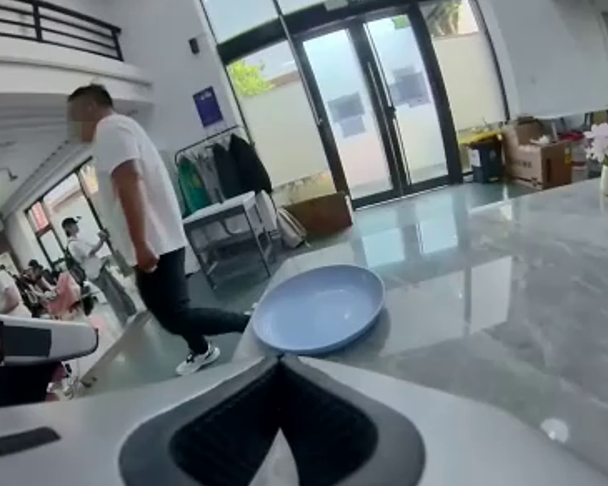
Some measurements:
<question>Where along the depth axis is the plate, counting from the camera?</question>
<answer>About 50 centimeters.</answer>
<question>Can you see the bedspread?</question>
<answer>Nope.</answer>
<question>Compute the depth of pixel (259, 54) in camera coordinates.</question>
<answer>About 271 centimeters.</answer>
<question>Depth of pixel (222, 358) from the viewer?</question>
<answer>About 146 centimeters.</answer>
